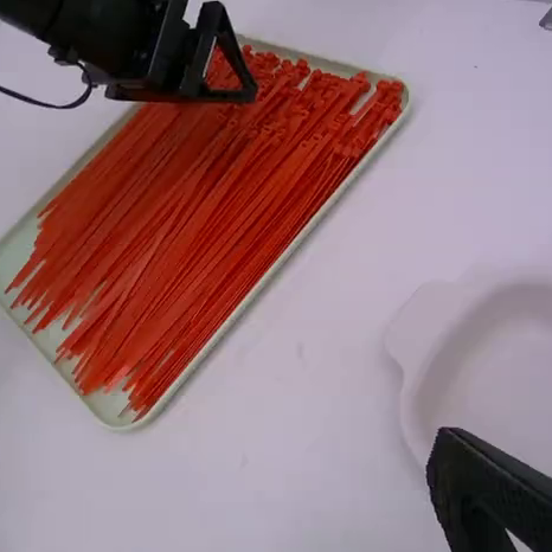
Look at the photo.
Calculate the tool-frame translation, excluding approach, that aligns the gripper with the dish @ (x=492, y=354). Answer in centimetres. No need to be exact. right 17 and down 9
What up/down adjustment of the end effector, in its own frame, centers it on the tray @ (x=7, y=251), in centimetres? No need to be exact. down 10
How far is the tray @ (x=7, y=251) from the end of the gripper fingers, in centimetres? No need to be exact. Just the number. 43
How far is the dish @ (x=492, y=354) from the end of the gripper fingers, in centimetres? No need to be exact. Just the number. 26
